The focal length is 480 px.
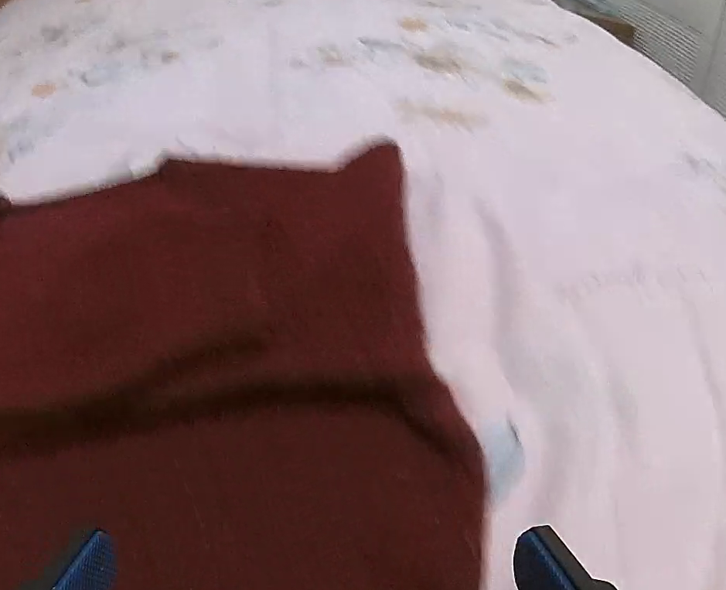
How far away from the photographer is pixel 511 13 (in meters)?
0.776

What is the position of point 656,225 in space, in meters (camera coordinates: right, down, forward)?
(0.230, -0.065, 0.324)

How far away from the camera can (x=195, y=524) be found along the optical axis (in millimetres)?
173

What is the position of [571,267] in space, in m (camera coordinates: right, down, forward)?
(0.133, -0.022, 0.287)

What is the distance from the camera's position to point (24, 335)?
0.790 ft

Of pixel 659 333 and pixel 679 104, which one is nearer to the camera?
pixel 659 333

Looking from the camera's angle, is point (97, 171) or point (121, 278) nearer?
point (121, 278)

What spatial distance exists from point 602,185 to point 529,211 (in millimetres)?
91

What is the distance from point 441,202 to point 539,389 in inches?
5.85

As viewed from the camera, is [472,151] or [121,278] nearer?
[121,278]

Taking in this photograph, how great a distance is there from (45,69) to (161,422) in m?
0.853

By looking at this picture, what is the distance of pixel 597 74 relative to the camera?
0.556 m

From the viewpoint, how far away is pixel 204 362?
0.223 m

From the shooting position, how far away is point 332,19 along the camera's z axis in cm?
67.9

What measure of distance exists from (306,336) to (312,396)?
0.030 m

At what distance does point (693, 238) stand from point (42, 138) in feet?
2.160

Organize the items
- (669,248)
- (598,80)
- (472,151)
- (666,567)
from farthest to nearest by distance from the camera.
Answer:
1. (598,80)
2. (472,151)
3. (669,248)
4. (666,567)

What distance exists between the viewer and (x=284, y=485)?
0.187 meters

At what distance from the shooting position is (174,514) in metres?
0.175

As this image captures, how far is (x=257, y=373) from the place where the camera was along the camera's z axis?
0.712 feet

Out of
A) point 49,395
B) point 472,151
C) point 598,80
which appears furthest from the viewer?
point 598,80

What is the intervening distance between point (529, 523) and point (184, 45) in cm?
75.9

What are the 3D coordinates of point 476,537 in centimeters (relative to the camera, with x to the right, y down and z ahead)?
(4.9, 9.7, 17.4)
